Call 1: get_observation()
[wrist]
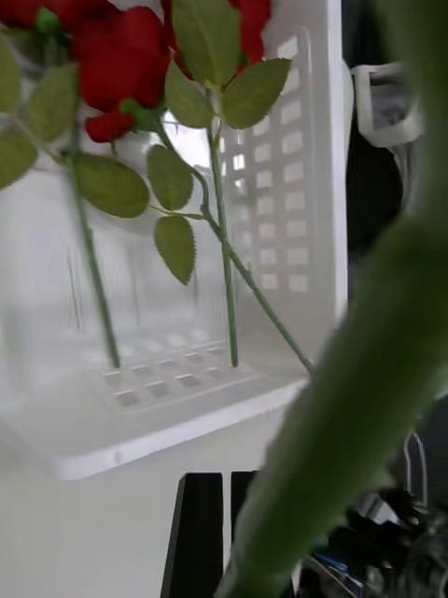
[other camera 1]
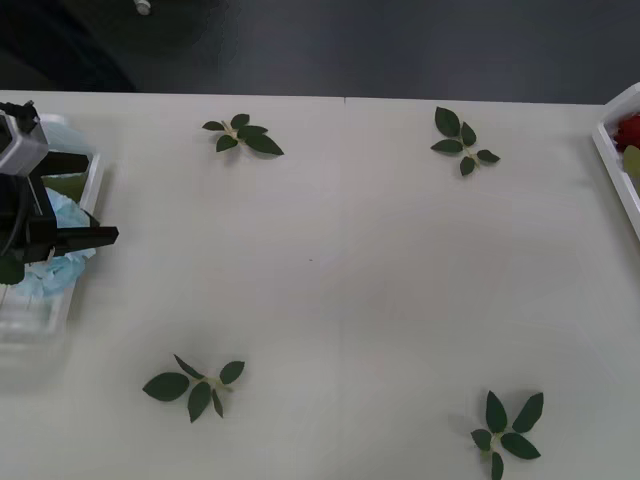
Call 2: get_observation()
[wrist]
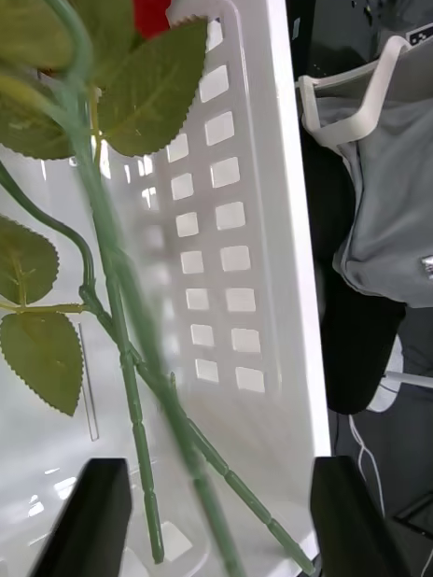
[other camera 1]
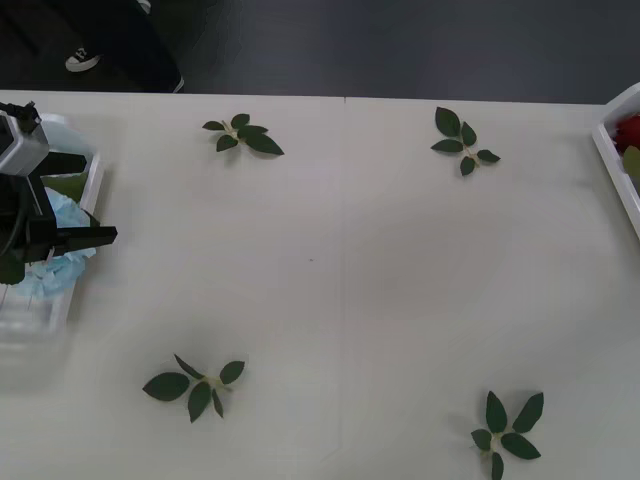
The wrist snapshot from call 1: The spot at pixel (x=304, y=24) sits twenty-nine centimetres from the camera.
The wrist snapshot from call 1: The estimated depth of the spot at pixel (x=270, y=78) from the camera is twenty-five centimetres.
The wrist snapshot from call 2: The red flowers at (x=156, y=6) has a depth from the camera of twenty-one centimetres.
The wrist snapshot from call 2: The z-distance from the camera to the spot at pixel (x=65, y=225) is twenty-one centimetres.
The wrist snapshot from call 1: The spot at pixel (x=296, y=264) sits thirty-four centimetres from the camera.
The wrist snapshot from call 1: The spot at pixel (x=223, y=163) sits thirty-six centimetres from the camera.
